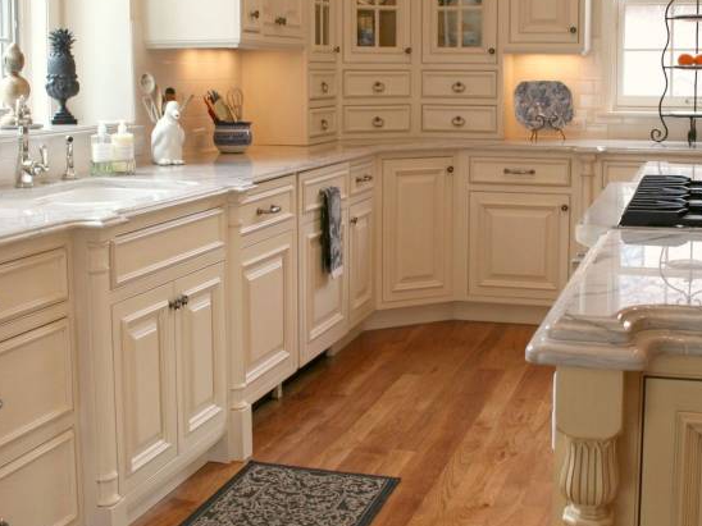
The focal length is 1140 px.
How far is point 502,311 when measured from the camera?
19.0ft

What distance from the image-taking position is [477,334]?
555 centimetres

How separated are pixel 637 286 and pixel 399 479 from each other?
1963 millimetres

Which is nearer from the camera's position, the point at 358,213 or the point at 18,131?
the point at 18,131

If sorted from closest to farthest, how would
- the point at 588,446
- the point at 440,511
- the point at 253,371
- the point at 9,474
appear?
the point at 588,446, the point at 9,474, the point at 440,511, the point at 253,371

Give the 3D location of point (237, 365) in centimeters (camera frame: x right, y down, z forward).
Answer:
(-38, 34, 383)

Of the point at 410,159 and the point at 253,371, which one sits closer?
the point at 253,371

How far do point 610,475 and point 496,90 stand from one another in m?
4.34

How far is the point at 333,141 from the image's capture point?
18.6 ft

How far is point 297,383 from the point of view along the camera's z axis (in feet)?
15.4

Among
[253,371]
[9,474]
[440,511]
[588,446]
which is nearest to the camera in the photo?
[588,446]

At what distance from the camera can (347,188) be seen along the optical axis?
5013 mm

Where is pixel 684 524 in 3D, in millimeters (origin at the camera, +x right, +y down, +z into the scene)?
(488, 381, 1691)

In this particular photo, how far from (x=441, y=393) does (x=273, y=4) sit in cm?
176

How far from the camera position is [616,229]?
7.87 feet

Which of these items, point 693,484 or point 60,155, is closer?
point 693,484

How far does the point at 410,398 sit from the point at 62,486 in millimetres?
1873

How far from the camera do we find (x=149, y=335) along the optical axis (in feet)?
10.5

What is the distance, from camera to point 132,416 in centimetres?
311

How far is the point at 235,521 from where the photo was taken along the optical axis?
330 centimetres

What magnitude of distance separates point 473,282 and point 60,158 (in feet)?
8.09

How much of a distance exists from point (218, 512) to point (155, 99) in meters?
1.86

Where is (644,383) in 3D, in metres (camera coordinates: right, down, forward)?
(0.43, 0.18, 1.69)
